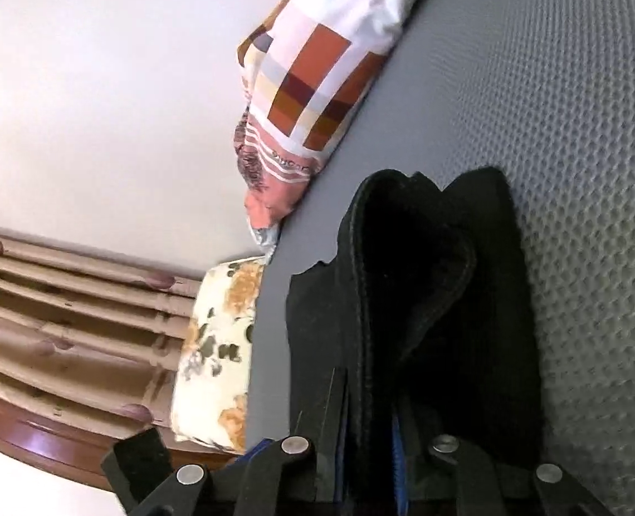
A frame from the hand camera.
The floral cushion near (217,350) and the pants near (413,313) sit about 90.5 centimeters from each other.
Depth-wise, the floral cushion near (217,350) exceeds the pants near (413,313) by 81.1 centimeters.
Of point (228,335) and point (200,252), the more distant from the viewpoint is point (200,252).
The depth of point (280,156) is 50.7 centimeters.
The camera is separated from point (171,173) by 80.3 centimeters.
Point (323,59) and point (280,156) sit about 17.4 centimeters from each other.
